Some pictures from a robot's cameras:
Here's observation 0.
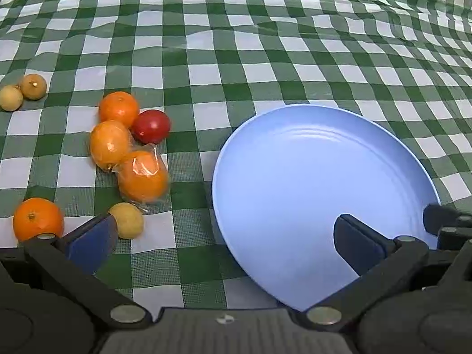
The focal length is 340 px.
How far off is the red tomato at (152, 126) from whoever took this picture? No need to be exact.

28 centimeters.

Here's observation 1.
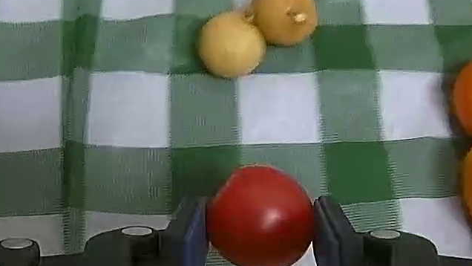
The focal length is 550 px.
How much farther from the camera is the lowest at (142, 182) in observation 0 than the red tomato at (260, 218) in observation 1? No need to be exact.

9 centimeters.

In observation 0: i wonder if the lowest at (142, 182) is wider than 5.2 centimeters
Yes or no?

No.

